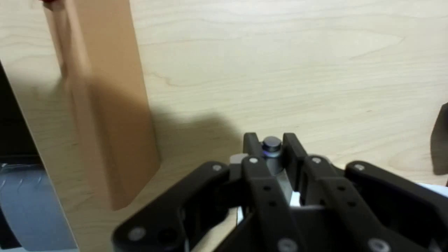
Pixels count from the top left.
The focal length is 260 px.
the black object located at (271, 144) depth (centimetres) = 15.7
